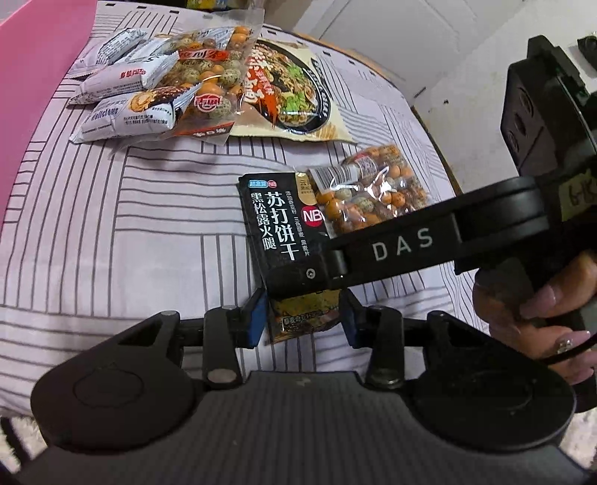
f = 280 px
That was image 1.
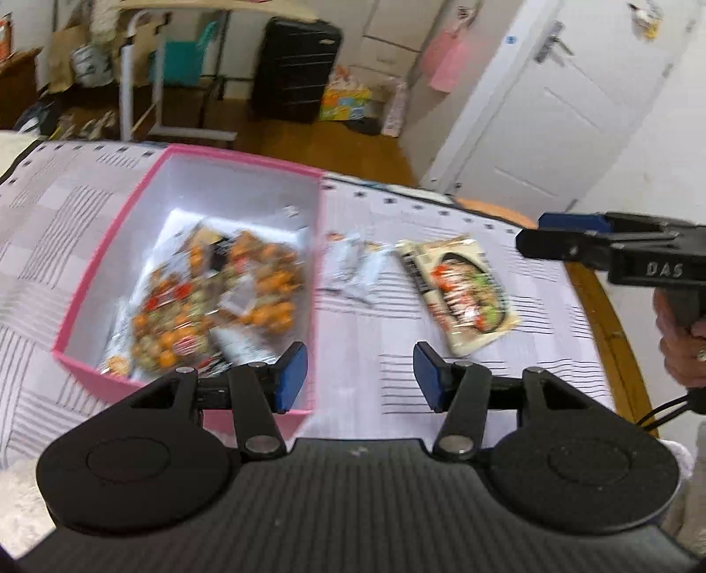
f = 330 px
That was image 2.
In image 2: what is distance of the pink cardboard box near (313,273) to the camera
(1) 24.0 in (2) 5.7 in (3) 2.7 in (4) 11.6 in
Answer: 4
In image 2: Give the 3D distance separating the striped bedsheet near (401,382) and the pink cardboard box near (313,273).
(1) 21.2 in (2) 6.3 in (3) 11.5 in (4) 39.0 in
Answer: 2
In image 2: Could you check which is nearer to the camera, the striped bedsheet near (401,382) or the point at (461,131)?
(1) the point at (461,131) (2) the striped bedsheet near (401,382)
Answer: 2
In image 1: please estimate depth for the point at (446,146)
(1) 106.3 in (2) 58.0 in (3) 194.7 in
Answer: 2
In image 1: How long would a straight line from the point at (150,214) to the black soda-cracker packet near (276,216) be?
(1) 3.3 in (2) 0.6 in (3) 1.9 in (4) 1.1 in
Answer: 1
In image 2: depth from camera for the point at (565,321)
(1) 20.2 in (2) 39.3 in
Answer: 1
